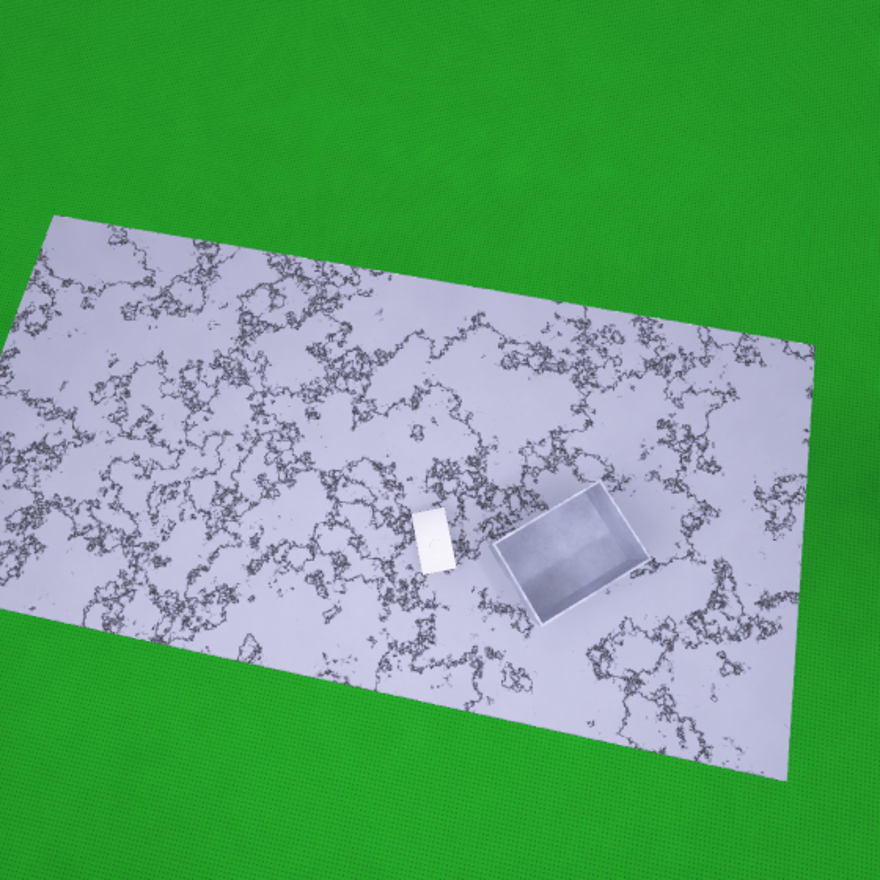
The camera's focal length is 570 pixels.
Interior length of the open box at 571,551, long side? 18 centimetres
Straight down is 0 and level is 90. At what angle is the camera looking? 12 deg
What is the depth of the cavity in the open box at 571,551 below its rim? 10 centimetres
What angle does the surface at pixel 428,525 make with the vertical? 90 deg
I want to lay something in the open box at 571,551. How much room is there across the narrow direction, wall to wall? 12 centimetres
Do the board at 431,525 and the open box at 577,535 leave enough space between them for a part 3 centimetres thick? yes
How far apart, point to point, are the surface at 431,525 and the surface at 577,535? 23 centimetres
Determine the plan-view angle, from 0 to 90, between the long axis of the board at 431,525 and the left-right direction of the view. 79 deg
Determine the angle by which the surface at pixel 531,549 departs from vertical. 90 deg
